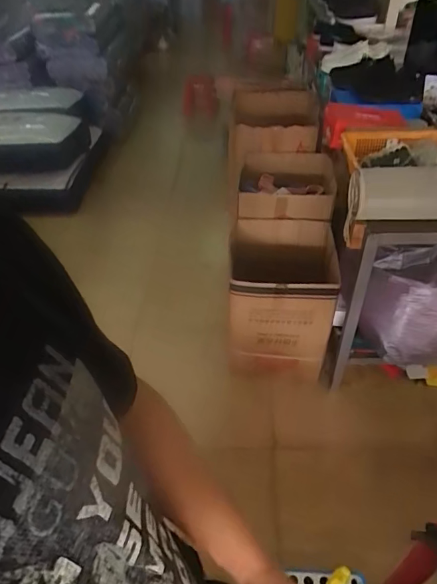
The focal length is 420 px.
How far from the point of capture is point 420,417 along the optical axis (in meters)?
1.589

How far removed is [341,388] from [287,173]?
1.000 m

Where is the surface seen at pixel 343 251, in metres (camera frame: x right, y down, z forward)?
(0.461, -0.148, 1.559)

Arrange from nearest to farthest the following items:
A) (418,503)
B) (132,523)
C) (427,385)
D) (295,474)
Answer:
(132,523), (418,503), (295,474), (427,385)

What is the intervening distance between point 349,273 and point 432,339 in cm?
37.1

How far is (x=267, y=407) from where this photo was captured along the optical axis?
1801 millimetres

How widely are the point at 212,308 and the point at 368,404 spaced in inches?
30.93

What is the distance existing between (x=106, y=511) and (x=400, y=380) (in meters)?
1.737

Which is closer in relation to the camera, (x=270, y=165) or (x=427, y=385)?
(x=427, y=385)

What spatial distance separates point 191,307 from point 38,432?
74.16 inches

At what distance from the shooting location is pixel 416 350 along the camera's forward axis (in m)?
1.556

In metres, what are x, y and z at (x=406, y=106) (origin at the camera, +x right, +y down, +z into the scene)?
(0.839, -0.824, 1.887)

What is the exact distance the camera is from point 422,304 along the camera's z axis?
1.457 metres

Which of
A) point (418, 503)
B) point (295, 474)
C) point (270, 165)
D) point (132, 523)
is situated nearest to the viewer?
point (132, 523)

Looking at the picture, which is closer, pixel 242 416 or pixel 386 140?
pixel 386 140

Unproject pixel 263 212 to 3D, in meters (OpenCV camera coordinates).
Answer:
(0.179, -0.311, 1.663)

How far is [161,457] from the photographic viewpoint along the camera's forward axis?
44.3 cm

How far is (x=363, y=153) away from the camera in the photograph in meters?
1.566

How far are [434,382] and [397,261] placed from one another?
22.27 inches

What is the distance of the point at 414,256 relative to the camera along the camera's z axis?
4.993 ft

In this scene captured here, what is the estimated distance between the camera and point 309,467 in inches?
61.94

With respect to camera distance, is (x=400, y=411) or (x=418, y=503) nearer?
(x=418, y=503)

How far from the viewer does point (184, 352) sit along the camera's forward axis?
2.105 meters
